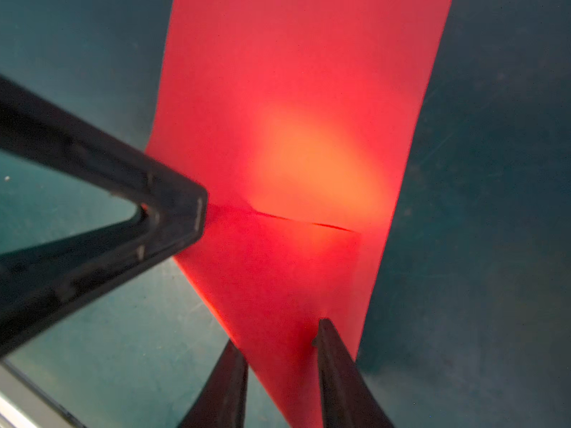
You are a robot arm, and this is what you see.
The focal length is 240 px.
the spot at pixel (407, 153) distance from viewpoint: 9 centimetres
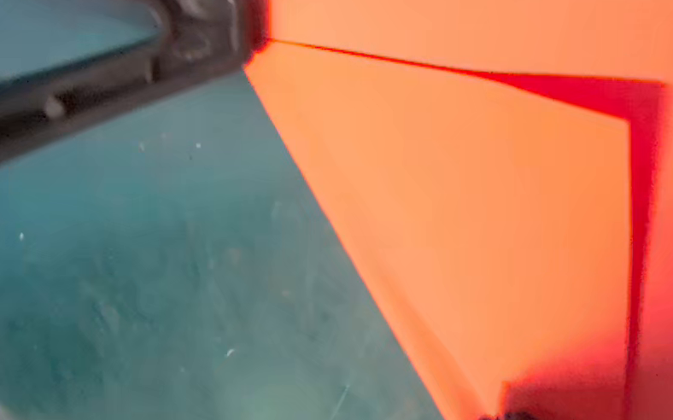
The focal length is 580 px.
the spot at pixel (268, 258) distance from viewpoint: 13 centimetres
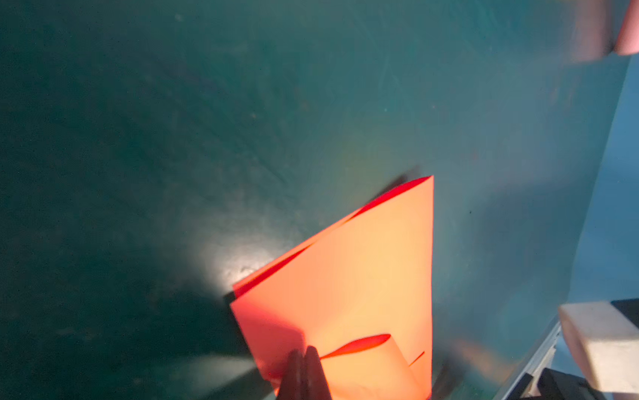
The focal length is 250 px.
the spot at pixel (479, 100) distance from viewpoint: 14 centimetres
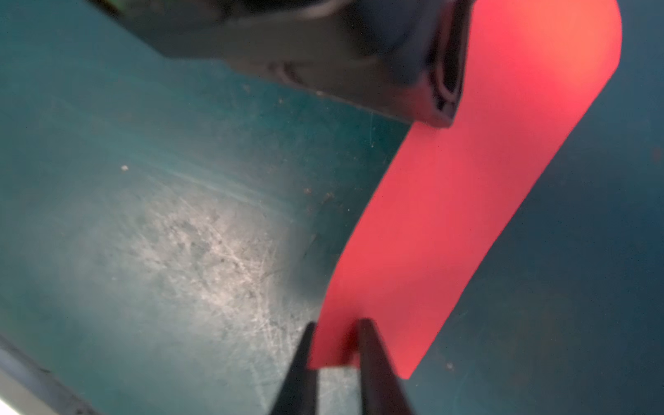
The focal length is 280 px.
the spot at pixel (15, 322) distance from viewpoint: 15 centimetres
